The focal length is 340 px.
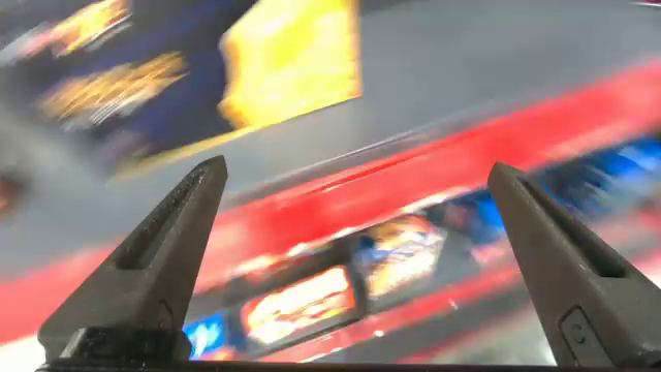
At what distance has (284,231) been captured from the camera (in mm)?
206

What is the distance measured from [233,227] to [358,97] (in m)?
0.120

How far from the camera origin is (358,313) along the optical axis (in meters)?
0.514

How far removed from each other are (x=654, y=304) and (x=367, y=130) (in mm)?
165

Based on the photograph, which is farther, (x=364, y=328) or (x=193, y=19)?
(x=364, y=328)

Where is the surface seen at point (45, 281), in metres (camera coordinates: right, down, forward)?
(-0.161, 0.051, 0.191)

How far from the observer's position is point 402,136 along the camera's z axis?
0.690 feet

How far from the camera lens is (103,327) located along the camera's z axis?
65 mm

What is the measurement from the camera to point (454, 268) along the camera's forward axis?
0.532 meters

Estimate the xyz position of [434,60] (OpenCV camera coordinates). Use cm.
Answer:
(7.6, -9.5, 24.3)

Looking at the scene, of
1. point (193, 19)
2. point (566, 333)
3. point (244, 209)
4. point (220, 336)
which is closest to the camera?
point (566, 333)

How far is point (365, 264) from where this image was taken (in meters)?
0.421

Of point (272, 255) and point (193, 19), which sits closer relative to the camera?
point (193, 19)

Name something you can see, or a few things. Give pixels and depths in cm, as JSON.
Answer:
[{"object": "dark blue cracker box", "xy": [207, 72], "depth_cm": 18.4}]

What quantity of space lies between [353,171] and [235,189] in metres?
0.072

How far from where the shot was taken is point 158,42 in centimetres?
16.3

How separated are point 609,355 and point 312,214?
5.99 inches

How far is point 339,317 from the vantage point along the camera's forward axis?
509 millimetres
